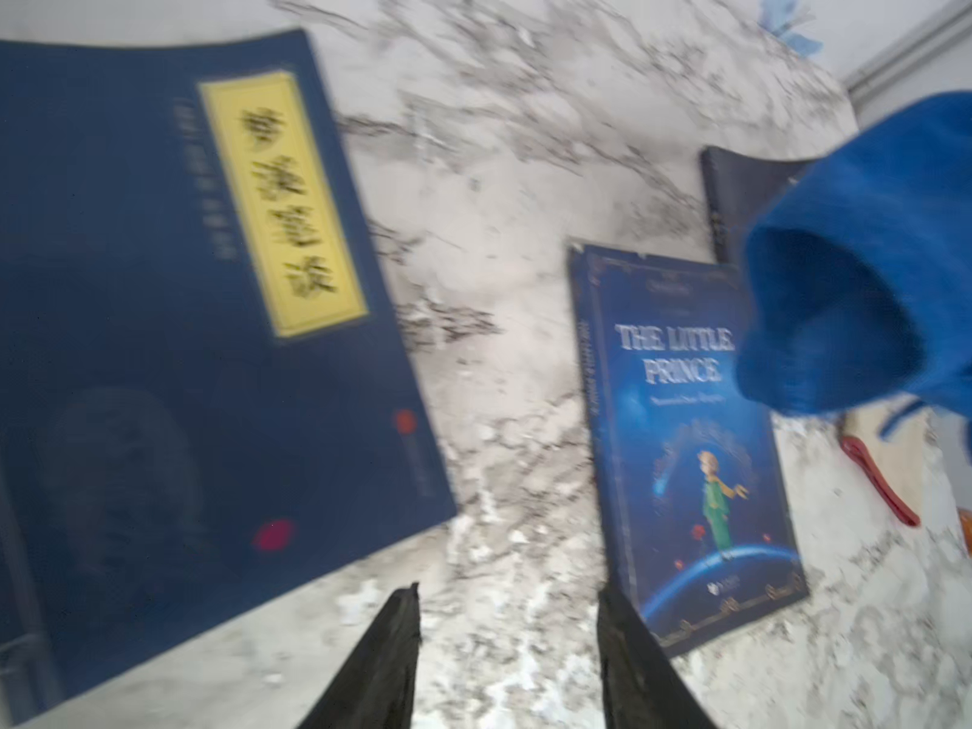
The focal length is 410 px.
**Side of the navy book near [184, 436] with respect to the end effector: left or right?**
left

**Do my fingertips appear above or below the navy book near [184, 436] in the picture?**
below

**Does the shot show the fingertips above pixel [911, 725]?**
yes

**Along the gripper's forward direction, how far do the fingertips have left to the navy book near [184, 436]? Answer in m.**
0.045 metres

